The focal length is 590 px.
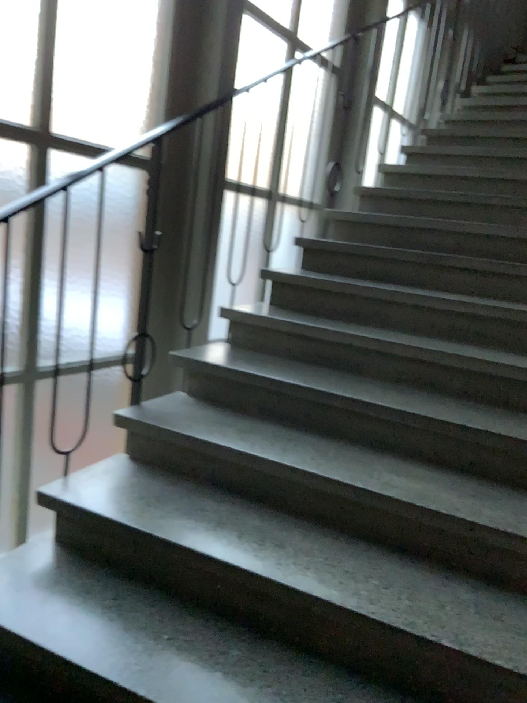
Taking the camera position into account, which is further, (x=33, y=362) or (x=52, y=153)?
(x=52, y=153)

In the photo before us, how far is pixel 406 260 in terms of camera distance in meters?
2.83

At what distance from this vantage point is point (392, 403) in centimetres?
191

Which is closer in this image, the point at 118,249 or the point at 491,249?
the point at 118,249

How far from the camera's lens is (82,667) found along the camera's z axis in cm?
127

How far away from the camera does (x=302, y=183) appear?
12.3 feet

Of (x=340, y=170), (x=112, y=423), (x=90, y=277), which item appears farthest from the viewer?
(x=340, y=170)

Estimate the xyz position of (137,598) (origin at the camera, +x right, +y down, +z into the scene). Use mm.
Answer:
(-319, 649, 1503)

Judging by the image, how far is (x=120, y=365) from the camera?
2.51 meters

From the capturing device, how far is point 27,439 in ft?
5.32

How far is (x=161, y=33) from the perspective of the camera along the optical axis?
8.13 feet

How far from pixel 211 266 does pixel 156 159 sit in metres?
0.53

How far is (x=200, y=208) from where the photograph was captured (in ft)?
8.89

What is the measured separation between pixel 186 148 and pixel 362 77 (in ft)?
5.89

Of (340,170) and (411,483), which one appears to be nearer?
(411,483)

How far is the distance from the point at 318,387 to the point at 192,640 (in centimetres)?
88

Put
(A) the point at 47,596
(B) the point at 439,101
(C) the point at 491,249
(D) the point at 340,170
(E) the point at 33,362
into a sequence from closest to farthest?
(A) the point at 47,596
(E) the point at 33,362
(C) the point at 491,249
(D) the point at 340,170
(B) the point at 439,101

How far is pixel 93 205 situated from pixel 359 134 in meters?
2.39

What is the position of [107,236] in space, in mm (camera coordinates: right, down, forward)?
(-510, -353, 1935)

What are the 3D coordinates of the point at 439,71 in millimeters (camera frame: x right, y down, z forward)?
(1325, -2042, 4426)

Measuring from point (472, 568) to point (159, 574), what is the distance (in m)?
0.82

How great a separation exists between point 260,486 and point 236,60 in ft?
6.10

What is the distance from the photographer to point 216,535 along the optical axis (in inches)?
61.5
